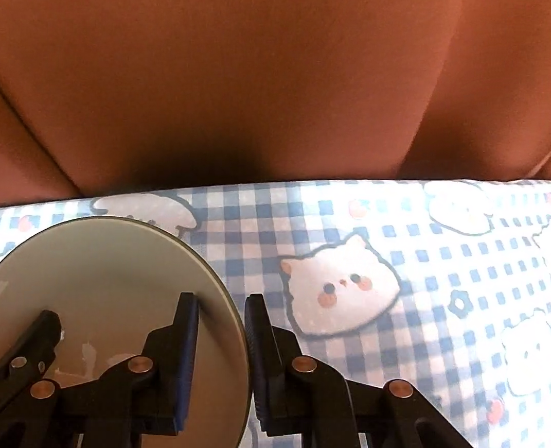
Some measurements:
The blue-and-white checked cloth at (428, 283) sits 0.262 m from the camera.
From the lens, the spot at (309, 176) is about 0.312 m away.
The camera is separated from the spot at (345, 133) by 0.268 m.
